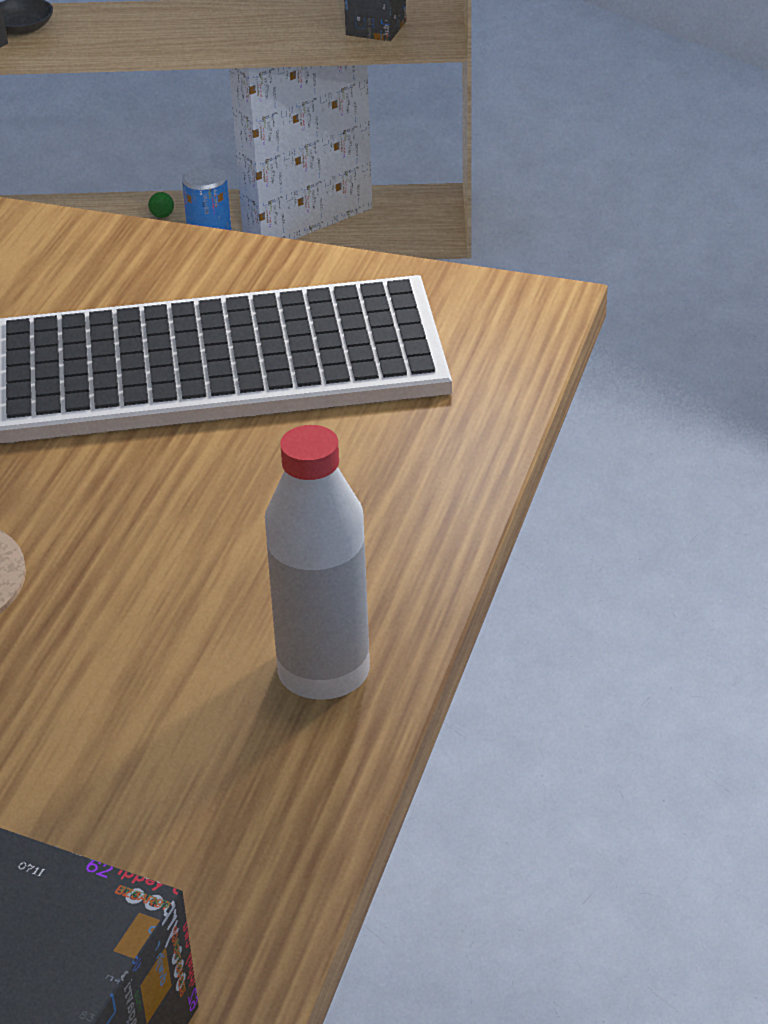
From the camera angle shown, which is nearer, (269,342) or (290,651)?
(290,651)

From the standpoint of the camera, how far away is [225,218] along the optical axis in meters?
2.960

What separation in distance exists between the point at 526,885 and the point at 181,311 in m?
0.896

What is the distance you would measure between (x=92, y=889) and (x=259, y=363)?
51.3 cm

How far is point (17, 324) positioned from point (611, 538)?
1.230 metres

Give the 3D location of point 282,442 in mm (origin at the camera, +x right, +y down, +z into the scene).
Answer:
(-52, -36, 1030)

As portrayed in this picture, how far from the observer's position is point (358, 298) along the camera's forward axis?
1.393 m

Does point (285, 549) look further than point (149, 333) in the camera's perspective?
No

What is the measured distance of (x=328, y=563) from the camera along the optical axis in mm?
1049

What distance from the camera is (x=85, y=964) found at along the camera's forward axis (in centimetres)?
86.7

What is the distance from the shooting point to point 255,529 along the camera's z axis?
1.226 m

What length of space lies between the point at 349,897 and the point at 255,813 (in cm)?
7.6

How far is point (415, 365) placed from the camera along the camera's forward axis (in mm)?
1326

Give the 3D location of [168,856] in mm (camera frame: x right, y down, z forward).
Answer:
(-111, 177, 1026)

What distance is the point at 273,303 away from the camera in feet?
4.554

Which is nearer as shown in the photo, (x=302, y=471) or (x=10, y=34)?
(x=302, y=471)

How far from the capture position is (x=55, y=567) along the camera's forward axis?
1204 millimetres
